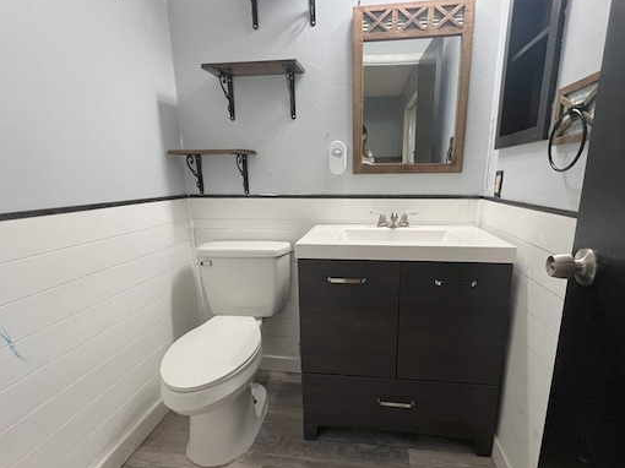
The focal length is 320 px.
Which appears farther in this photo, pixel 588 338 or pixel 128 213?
pixel 128 213

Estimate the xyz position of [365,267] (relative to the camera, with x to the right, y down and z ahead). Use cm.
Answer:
(20, 12, 112)

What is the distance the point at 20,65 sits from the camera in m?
0.96

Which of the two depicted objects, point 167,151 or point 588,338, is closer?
point 588,338

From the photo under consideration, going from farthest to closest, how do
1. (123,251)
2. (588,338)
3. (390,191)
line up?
(390,191), (123,251), (588,338)

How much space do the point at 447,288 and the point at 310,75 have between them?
1.15 metres

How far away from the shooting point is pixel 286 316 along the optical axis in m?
1.76

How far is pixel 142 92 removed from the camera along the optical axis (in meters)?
1.43

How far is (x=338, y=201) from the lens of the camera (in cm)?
160

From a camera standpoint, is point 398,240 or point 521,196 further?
point 398,240

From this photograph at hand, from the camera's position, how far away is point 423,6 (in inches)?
53.8

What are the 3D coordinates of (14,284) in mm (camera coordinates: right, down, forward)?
(-816, 143, 915)

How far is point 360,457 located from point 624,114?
1374mm

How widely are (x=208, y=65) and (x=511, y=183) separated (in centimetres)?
136

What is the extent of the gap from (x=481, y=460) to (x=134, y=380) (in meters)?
1.47

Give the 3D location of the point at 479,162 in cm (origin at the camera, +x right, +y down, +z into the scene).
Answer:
(80, -34, 146)

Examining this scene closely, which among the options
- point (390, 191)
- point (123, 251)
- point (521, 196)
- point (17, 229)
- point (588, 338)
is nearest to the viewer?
point (588, 338)

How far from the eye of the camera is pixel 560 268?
1.71 feet

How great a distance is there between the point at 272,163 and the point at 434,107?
81 cm

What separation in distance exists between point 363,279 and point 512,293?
0.56 meters

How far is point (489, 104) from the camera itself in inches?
55.4

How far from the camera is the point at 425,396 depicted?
46.2 inches

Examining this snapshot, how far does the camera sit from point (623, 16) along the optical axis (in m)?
0.48
